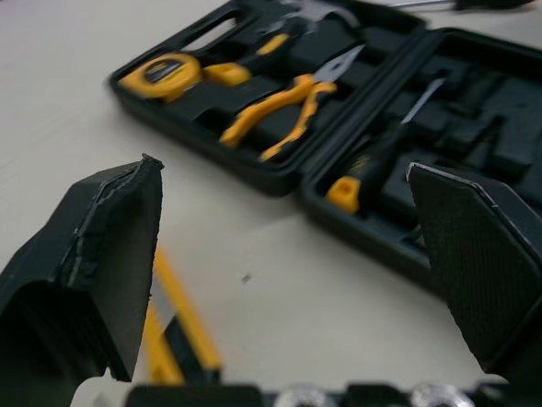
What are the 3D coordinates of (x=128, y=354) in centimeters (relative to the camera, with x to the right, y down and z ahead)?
(-2.7, 2.9, 6.8)

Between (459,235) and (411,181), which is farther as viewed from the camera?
(411,181)

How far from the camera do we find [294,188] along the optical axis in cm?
24.0

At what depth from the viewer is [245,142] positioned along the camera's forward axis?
0.866 feet

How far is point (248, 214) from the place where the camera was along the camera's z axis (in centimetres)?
25.3

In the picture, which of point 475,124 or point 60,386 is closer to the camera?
point 60,386

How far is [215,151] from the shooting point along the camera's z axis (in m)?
0.254

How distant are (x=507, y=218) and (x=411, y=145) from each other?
201 millimetres

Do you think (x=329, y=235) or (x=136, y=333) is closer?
(x=136, y=333)

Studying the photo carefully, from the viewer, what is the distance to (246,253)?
0.231 meters

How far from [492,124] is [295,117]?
0.139 metres

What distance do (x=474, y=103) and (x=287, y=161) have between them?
0.156 meters

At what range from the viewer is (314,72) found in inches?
11.47

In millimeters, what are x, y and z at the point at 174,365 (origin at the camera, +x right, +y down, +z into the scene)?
(-49, 82, 182)

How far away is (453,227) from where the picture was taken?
0.079 meters

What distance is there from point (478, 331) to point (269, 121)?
0.690 feet

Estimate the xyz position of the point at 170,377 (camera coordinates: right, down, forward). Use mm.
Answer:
(-50, 86, 177)

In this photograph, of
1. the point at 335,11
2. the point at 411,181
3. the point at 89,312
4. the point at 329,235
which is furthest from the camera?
the point at 335,11

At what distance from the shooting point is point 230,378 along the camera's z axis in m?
0.185

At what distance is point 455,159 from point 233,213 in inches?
6.16

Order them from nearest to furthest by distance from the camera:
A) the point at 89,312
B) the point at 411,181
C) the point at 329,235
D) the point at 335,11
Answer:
the point at 89,312 → the point at 411,181 → the point at 329,235 → the point at 335,11

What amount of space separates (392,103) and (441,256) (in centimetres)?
20.6

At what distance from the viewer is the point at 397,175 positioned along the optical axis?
22.5cm
